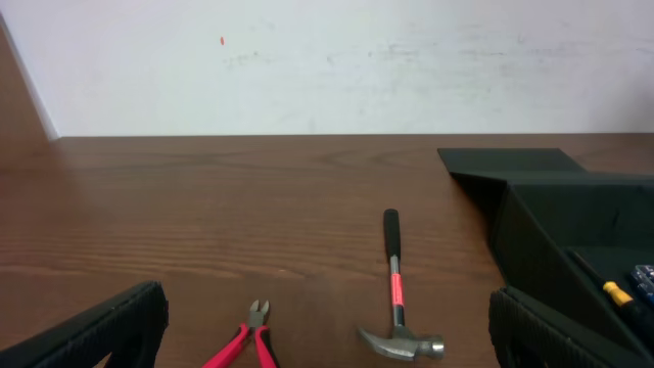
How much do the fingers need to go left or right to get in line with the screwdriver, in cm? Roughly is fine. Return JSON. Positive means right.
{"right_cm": 24}
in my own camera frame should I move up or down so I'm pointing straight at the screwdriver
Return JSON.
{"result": "down"}
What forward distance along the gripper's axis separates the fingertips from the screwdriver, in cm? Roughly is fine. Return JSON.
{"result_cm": 12}
